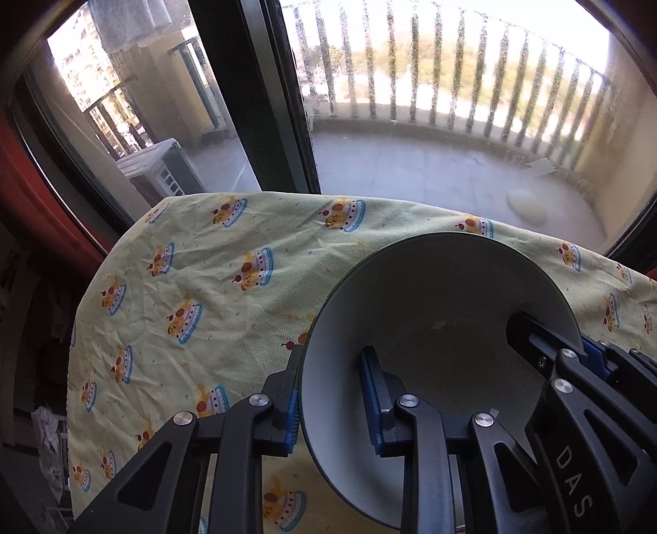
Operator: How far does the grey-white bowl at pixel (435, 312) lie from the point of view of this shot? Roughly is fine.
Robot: Approx. 128 millimeters.
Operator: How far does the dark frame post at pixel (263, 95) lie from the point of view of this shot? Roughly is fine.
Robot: Approx. 243 millimeters.
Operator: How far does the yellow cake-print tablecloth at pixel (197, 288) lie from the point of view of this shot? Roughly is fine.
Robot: Approx. 196 millimeters.
